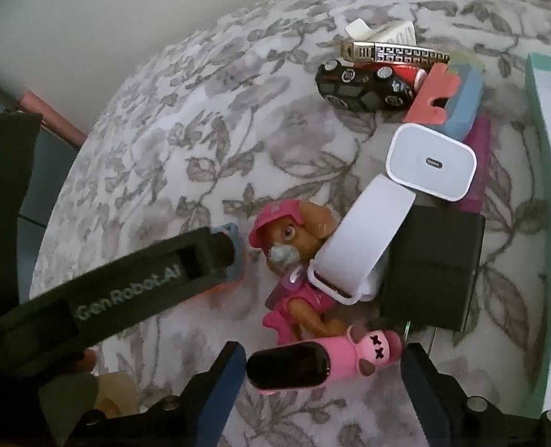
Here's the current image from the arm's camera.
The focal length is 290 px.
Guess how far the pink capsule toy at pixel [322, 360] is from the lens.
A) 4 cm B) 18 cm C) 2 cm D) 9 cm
D
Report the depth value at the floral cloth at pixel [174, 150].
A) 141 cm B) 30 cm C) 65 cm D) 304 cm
B
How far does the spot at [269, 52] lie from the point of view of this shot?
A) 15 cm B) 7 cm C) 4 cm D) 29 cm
D
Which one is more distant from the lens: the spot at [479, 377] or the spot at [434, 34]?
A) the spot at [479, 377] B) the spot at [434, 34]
B
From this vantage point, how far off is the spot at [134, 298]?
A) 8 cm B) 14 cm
A
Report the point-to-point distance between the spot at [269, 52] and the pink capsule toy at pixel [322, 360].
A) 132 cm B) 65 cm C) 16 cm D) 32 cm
D
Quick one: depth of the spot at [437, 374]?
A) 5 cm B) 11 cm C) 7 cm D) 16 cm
C
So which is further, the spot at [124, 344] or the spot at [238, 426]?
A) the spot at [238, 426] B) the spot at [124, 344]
B
